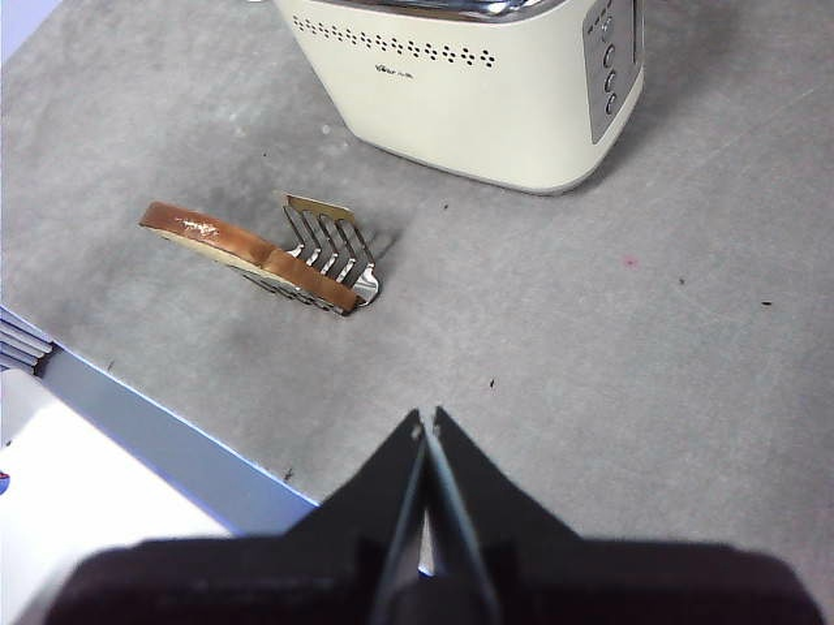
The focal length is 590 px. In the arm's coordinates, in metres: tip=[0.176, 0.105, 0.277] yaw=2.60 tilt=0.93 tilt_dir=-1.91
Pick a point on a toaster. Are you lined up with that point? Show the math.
Toaster: at (514, 94)
Where the gripper would land if it went straight down: (540, 586)
Gap right in the image ~ 0.017 m (measured in the arm's xy plane; from this camera angle, the point appears left of the landing spot)
Gap up in the image ~ 0.268 m
Image right, in the arm's axes = (cos(yaw), sin(yaw)) = (cos(2.60), sin(2.60)) = (-0.857, 0.516)
Image up, in the arm's axes = (-sin(yaw), cos(yaw)) = (-0.516, -0.857)
Move = gap right * image right + gap up * image up = 0.017 * (-0.857, 0.516) + 0.268 * (-0.516, -0.857) = (-0.153, -0.221) m
Goal = tip + move = (0.176, 0.105) + (-0.153, -0.221) = (0.023, -0.116) m
Length of the move = sqrt((-0.153)**2 + (-0.221)**2) = 0.269 m
Lined up (within 0.02 m)? 0.269 >= 0.02, so no
